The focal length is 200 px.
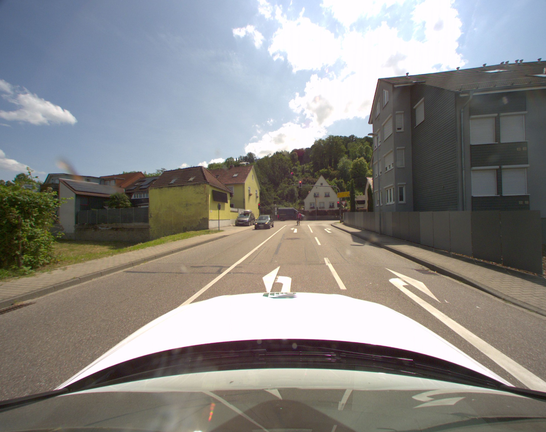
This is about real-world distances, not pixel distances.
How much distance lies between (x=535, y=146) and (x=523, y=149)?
588 mm

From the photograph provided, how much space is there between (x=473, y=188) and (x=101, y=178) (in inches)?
2427

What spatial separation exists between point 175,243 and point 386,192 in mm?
16052

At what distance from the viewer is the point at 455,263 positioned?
5.77 metres

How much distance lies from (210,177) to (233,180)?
910 centimetres

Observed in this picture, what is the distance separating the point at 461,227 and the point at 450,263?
163 centimetres

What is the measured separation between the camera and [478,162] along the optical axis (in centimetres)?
1042

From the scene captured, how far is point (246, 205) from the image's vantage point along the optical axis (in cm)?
3161

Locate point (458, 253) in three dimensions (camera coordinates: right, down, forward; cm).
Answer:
(619, 130, 695)

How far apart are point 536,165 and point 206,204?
22.5m

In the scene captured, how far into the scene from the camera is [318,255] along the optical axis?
24.7 feet

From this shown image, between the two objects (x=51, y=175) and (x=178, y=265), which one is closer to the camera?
(x=178, y=265)

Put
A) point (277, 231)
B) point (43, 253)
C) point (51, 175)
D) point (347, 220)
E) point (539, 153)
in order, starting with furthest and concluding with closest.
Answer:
point (51, 175) → point (347, 220) → point (277, 231) → point (539, 153) → point (43, 253)

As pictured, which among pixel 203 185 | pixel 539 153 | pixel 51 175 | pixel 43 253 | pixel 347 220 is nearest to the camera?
pixel 43 253

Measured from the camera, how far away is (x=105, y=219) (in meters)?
26.9

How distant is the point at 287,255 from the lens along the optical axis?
749cm

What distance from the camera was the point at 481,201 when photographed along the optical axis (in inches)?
410

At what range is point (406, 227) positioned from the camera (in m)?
10.3

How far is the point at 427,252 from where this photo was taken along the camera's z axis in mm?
7330

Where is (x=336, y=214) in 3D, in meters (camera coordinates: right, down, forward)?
(14.31, -0.15, 48.90)

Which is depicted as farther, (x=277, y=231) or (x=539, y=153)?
(x=277, y=231)

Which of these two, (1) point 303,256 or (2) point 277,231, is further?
(2) point 277,231

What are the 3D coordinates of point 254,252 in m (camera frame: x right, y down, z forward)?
(-0.88, 1.49, 8.17)
